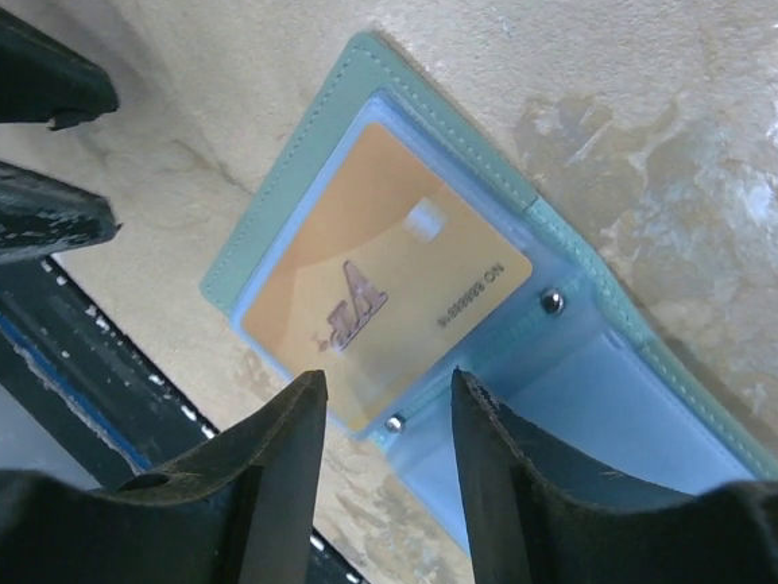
Estimate the camera-relative 3D coordinates of the golden card. Units: cm. Axes: x right, y down, z forward.

(0.1, -1.3, 14.1)

